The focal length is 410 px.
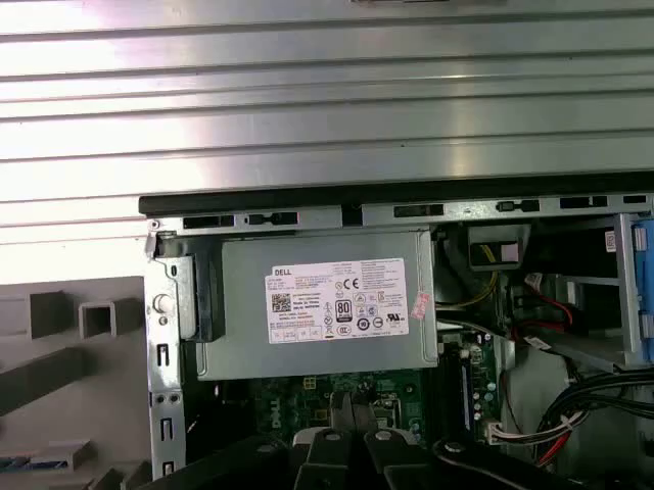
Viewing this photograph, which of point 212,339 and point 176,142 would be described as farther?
point 176,142

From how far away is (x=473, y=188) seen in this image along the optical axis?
21.8 cm

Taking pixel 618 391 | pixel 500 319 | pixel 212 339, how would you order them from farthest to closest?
pixel 500 319 > pixel 618 391 > pixel 212 339

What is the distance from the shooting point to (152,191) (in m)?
0.38

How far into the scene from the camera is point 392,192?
216mm

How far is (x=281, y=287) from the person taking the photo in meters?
0.22

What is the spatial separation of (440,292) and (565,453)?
7.80 inches

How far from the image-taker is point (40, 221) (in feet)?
1.24

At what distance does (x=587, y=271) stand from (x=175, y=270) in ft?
0.84

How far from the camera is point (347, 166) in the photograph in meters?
0.39

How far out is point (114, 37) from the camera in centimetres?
38.4

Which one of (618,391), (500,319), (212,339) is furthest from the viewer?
(500,319)

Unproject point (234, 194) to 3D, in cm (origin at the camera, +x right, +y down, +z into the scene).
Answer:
(-4.8, -3.0, 21.5)

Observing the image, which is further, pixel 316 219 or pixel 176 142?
pixel 176 142

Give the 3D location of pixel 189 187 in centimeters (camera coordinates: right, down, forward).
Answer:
(-12.8, -5.9, 38.0)

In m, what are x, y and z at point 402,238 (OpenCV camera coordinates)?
(0.043, -0.007, 0.226)

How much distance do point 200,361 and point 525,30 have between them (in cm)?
41.9

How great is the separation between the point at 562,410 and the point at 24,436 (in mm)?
466

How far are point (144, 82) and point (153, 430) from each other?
320 mm

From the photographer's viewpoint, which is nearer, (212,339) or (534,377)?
(212,339)

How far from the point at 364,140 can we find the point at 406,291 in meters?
0.20

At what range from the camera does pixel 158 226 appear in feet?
0.70

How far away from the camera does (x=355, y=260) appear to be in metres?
0.23
